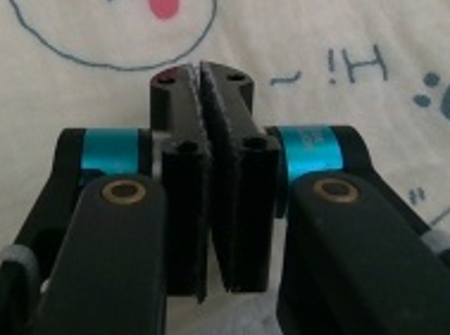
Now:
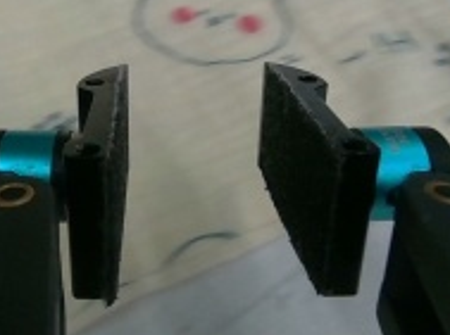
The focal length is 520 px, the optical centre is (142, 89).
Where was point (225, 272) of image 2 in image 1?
hidden
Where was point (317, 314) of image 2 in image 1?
hidden
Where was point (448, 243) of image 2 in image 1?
on the gripper
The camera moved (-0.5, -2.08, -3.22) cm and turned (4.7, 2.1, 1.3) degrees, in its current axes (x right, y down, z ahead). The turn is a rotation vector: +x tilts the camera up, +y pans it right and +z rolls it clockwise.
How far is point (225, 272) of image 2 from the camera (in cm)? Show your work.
Match in image 1: hidden, so can't triangulate
Depth by eye ≈ 14.1 cm
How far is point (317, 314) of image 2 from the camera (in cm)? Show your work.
Match in image 1: hidden, so can't triangulate
Depth by eye ≈ 13.4 cm
